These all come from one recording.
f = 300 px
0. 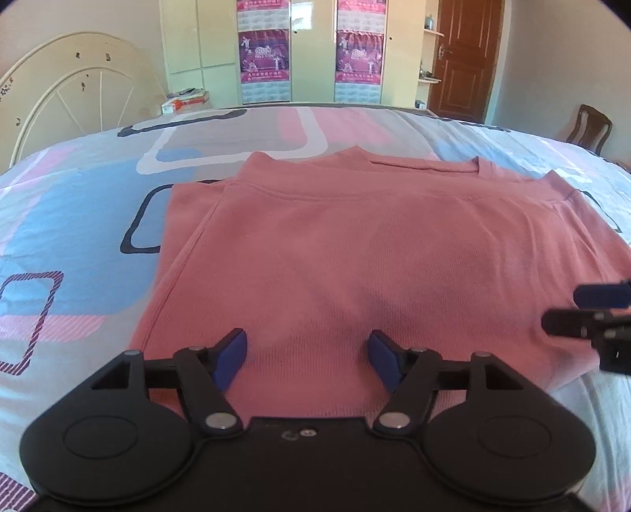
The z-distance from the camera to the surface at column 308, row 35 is one hundred seventy-eight centimetres.
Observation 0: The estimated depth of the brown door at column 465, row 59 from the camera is two hundred twenty-eight centimetres.
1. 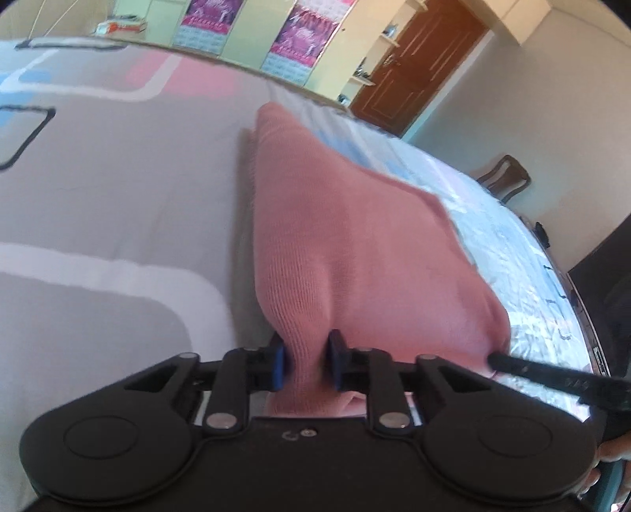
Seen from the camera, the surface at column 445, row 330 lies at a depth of twenty centimetres.
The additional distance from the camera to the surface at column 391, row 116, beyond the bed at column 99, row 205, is two hundred ninety-four centimetres.
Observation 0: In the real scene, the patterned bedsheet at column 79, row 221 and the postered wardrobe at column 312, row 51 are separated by two hundred thirty-five centimetres, point to point.
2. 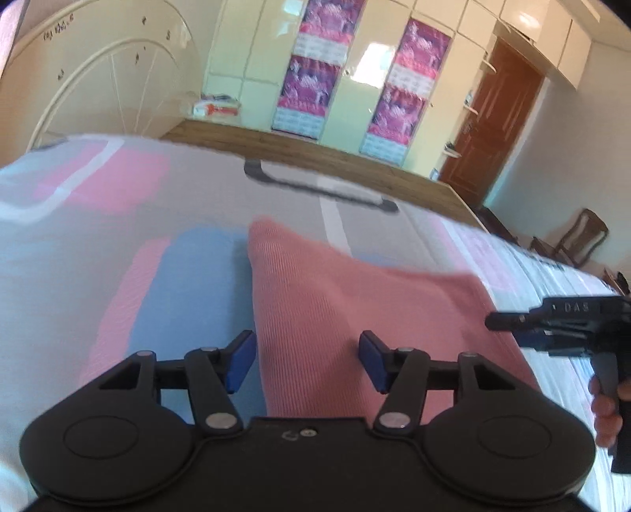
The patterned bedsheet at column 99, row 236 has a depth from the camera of twenty-five centimetres.
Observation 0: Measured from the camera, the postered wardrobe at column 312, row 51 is one hundred eighty-nine centimetres away.
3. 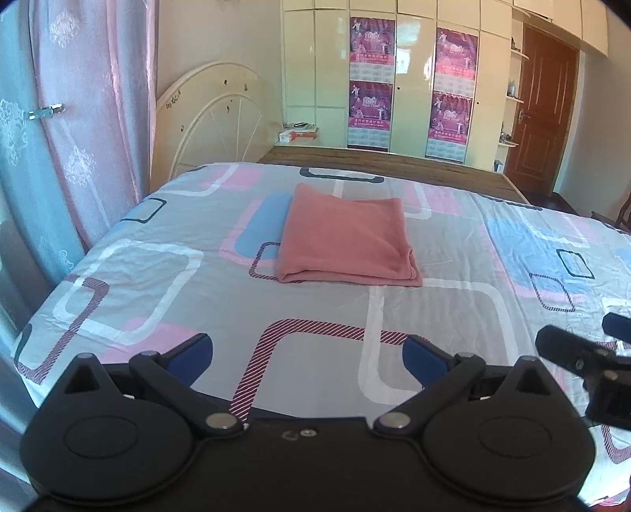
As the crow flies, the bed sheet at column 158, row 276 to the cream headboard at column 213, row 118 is one hundred nineteen centimetres.
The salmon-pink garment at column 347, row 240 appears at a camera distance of fifty-four centimetres.
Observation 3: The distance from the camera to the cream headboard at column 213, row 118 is one hundred thirty-six centimetres.
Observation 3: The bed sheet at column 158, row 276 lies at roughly fifty-two centimetres from the camera.
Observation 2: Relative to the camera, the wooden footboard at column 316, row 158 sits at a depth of one hundred sixty-seven centimetres.
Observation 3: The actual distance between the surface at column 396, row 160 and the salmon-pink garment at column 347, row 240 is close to one hundred eighty-five centimetres.
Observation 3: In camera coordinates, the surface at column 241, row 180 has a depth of eighty-five centimetres.
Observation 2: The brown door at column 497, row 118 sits two hundred fifty-seven centimetres from the camera.
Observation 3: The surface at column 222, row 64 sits one hundred thirty centimetres from the camera.
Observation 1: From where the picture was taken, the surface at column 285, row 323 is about fourteen centimetres away.
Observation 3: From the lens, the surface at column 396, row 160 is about two hundred eleven centimetres away.
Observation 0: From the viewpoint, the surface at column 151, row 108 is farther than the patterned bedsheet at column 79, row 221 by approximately one hundred thirty-eight centimetres.
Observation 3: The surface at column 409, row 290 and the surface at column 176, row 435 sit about forty-seven centimetres from each other.
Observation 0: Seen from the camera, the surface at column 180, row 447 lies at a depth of five centimetres.
